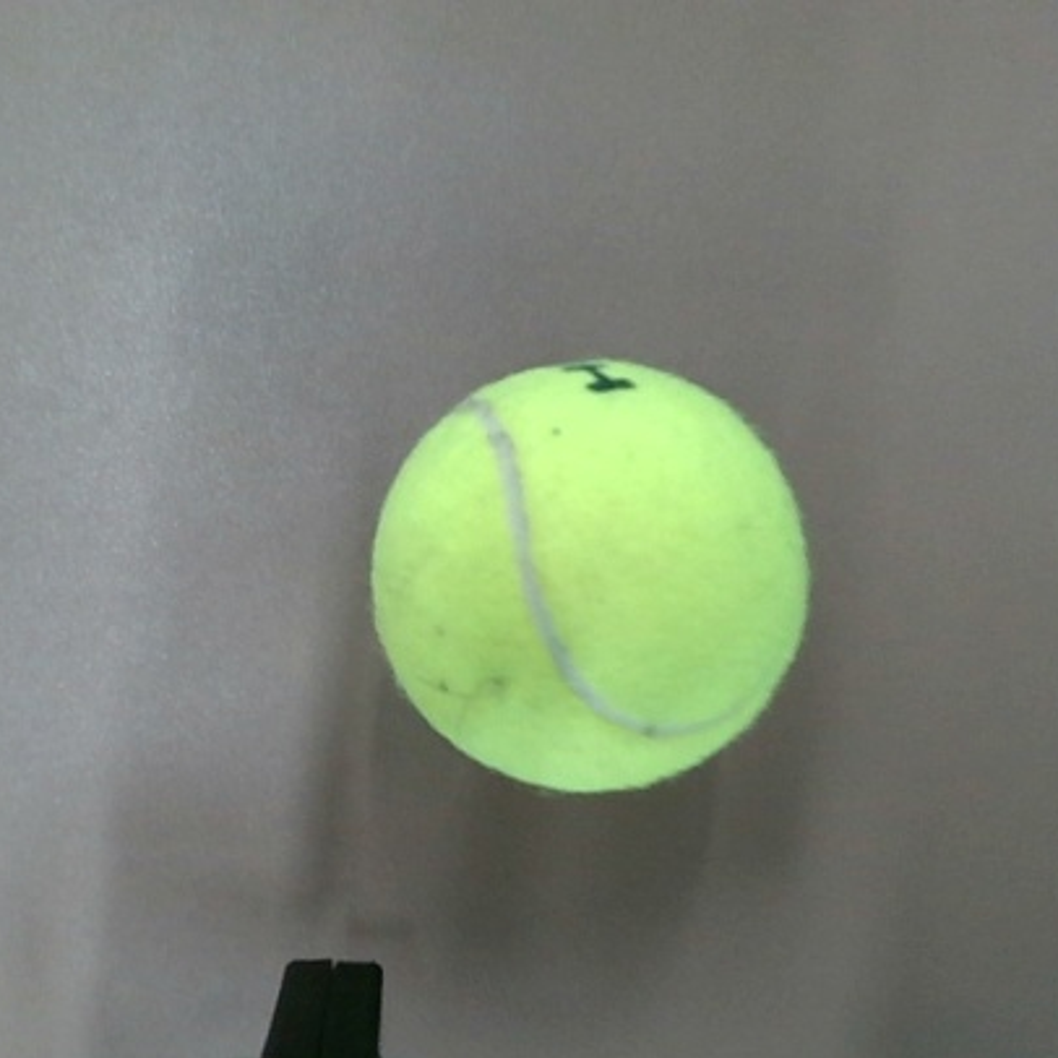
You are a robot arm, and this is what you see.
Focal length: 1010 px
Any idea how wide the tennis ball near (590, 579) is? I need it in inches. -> 2.0 inches
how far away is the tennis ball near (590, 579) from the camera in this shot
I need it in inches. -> 4.3 inches
